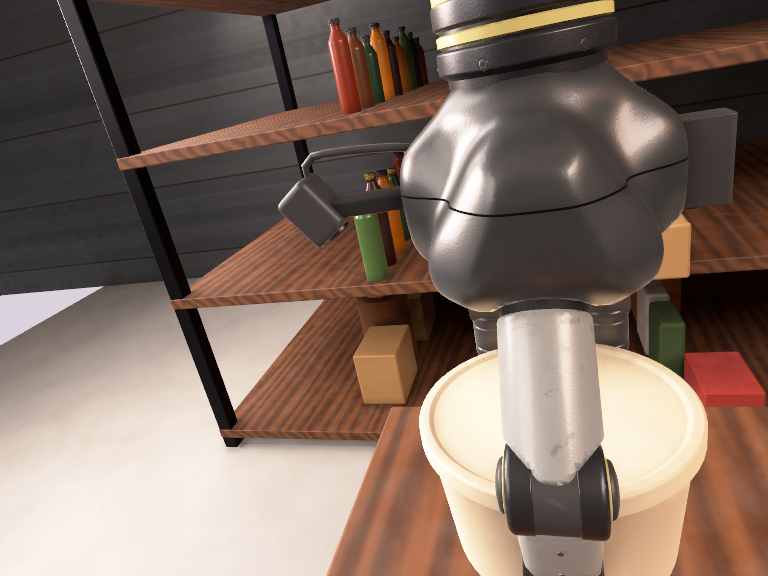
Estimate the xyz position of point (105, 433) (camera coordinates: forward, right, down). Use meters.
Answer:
(2.361, -1.262, 0.660)

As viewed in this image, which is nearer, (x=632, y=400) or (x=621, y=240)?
(x=621, y=240)

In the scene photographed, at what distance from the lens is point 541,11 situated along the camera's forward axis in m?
0.152

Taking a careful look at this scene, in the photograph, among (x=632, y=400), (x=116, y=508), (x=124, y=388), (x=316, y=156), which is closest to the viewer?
(x=316, y=156)

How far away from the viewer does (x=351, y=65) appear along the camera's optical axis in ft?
4.812

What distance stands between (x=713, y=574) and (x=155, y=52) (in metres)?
4.084

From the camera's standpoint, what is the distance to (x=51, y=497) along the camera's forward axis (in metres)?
2.011

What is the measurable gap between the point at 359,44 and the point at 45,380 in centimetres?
268.8

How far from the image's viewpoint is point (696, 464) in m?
0.197

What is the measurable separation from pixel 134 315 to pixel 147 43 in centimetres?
188.7

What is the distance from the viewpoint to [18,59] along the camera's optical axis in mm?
3865

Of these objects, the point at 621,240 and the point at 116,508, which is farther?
the point at 116,508

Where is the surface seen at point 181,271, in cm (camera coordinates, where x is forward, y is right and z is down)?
(183.2, -71.2, -5.8)

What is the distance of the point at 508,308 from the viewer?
17.2 centimetres

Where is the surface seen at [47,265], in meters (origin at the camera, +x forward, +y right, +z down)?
(4.656, -3.008, -0.201)

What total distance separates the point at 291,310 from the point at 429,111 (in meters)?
2.130

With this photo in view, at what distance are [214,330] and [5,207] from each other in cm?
273.8

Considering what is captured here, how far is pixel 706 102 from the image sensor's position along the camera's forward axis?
9.493ft

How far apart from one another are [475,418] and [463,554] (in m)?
0.342

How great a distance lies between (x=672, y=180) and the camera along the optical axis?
0.168 meters

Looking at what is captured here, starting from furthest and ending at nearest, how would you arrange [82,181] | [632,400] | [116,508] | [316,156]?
[82,181] > [116,508] > [632,400] > [316,156]

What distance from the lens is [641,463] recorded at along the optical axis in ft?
0.655

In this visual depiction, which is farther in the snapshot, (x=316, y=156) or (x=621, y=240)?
(x=316, y=156)
